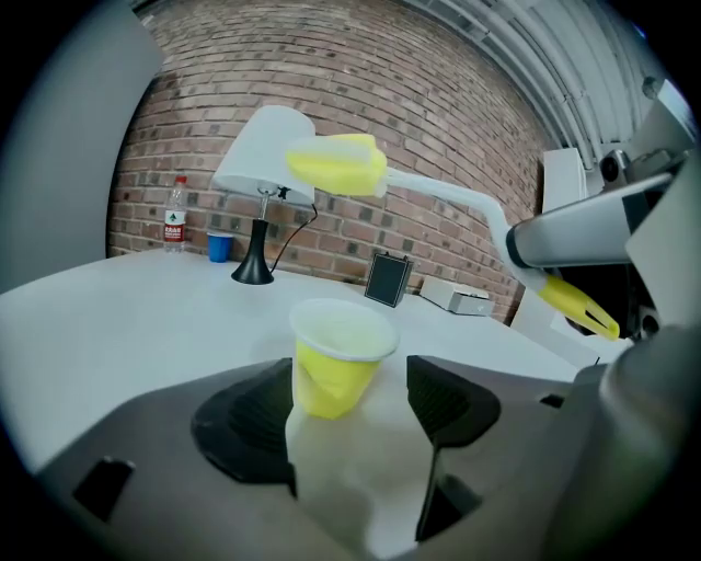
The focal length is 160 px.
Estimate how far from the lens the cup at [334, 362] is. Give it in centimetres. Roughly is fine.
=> 8 centimetres
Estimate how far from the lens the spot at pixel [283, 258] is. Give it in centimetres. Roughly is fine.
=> 48 centimetres
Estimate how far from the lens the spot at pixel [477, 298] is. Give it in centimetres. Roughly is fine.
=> 46 centimetres
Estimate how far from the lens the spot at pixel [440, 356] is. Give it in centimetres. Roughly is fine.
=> 22 centimetres
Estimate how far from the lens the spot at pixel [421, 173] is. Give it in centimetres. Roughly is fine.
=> 50 centimetres
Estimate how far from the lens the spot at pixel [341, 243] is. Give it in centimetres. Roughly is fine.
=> 51 centimetres
